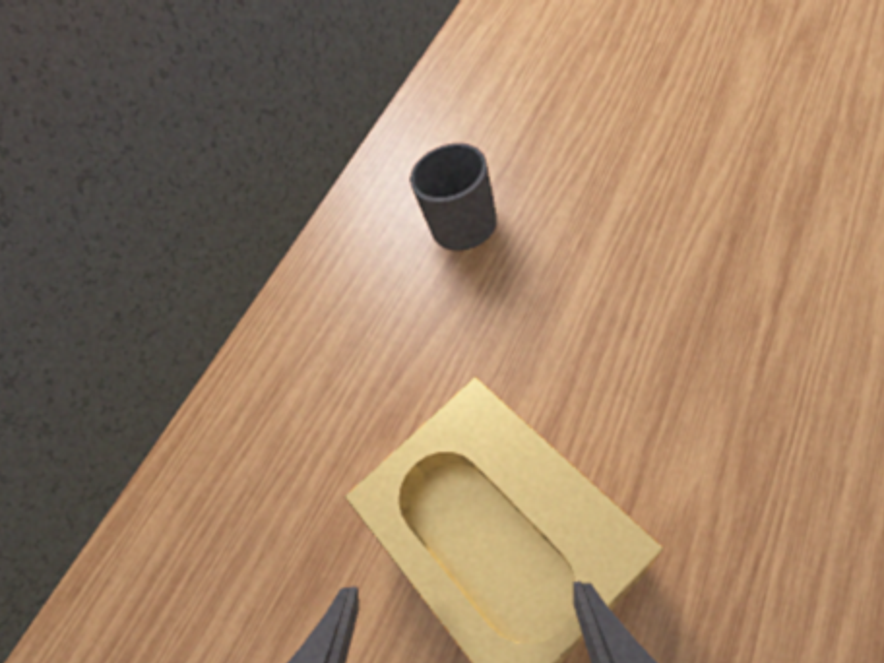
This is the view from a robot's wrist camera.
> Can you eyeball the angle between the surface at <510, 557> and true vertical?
90 degrees
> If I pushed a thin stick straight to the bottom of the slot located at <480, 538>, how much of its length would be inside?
1.6 centimetres
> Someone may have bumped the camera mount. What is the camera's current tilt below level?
55 degrees
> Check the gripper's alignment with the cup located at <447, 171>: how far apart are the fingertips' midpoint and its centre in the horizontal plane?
22.7 centimetres
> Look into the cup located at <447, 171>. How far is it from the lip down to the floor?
4.1 centimetres
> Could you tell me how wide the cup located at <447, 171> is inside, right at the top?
4.0 centimetres
